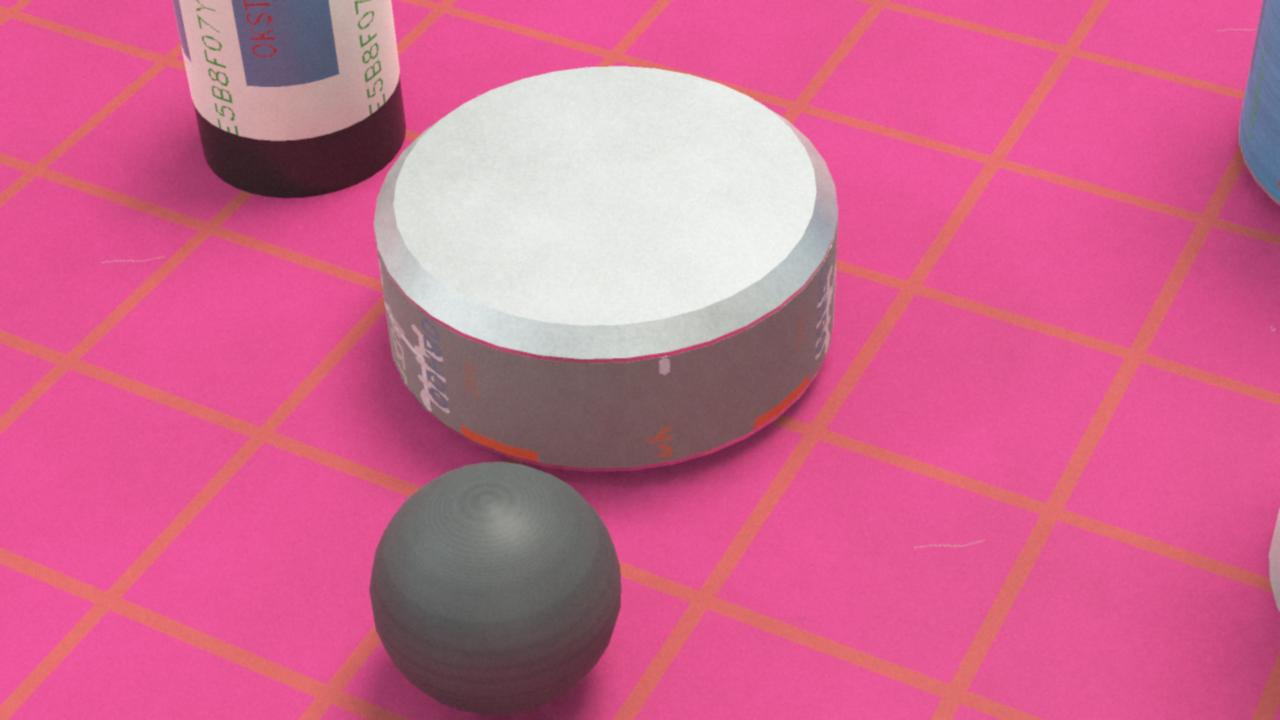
### In this picture, how far from the camera is the can at <608, 268>? (in m) Roughly is fine.
0.38 m.

### Is it the ball at <495, 588> or the point at <771, 217> that's closer to the camera?
The ball at <495, 588>.

### What is the true 3D distance from the point at <1268, 49> to the ball at <495, 588>? (in m) Roughly is fine.
0.20 m.

### How far from the camera would you say the point at <1268, 49> is? (in m) Roughly is fine.
0.43 m.

### Please determine how far apart the can at <608, 268> and the point at <771, 217> are. (in m) Roughly is fine.
0.03 m.

### Estimate how far from the lens the point at <1112, 5> is. (in m) Roughly is fine.
0.50 m.

### Report the point-to-point distance between the point at <235, 469> and the point at <1112, 5>. (in m) Roughly is fine.
0.23 m.

### Straight-line distance, the point at <560, 321> to the point at <501, 718>? (in m) Roughly is fine.
0.07 m.

